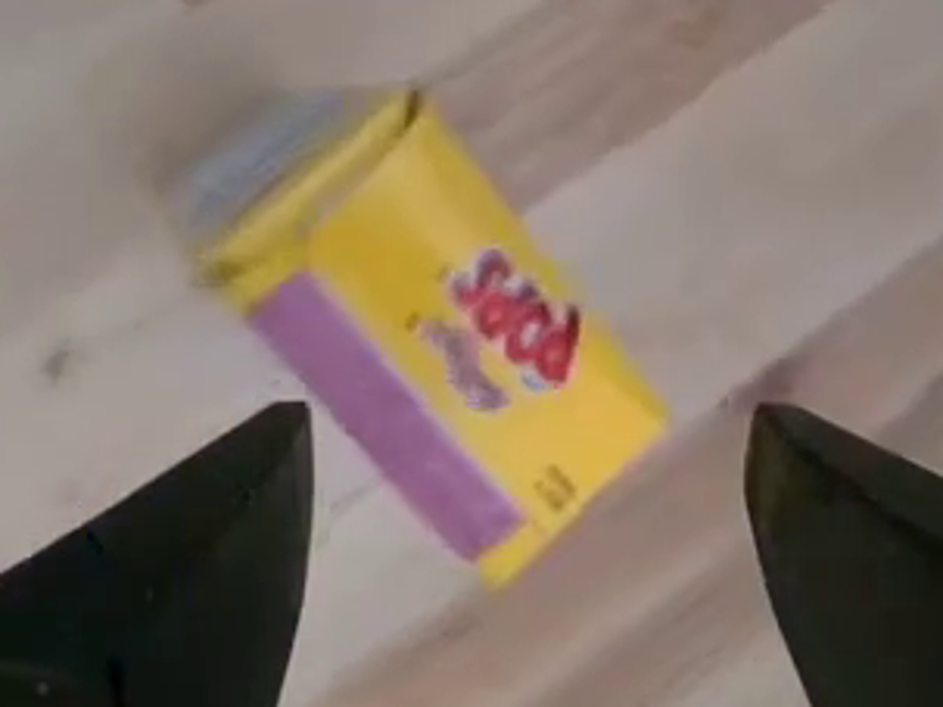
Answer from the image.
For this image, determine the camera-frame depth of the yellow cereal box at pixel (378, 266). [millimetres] Somewhere near 140 millimetres.
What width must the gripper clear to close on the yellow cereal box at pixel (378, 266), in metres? roughly 0.038 metres
